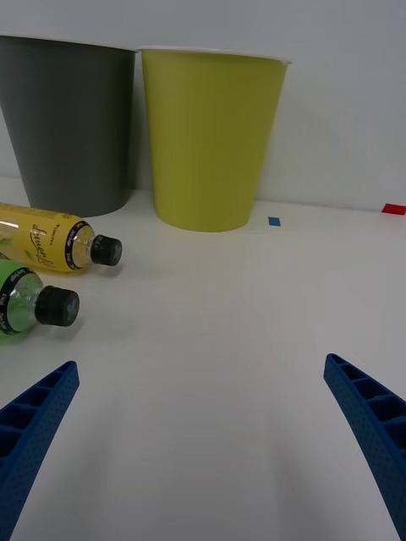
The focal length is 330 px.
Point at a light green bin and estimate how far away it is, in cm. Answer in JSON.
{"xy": [211, 139], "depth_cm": 42.3}
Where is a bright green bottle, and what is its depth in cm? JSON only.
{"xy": [23, 304], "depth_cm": 25.7}
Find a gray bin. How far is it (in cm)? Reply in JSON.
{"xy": [70, 127], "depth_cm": 43.2}
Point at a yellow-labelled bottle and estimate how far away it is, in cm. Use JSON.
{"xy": [49, 237], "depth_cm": 33.7}
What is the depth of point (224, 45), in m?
0.510
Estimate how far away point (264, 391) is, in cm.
25.4
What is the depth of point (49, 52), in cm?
37.3
